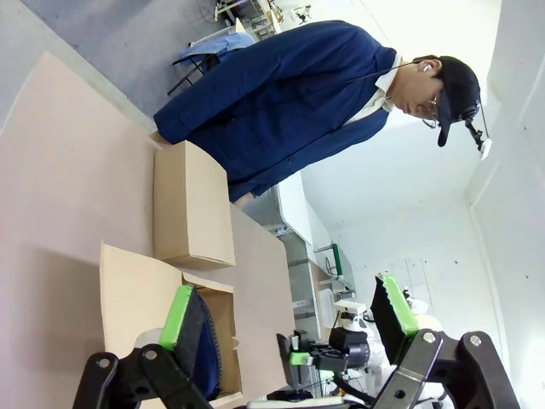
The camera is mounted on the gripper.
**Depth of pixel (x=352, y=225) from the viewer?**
About 3.88 m.

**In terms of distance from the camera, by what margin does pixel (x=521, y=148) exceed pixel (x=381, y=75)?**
About 1.63 m.

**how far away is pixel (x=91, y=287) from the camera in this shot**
About 0.41 m.

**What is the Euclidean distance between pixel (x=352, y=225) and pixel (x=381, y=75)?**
About 3.33 m.

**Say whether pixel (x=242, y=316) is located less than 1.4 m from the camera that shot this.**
Yes.

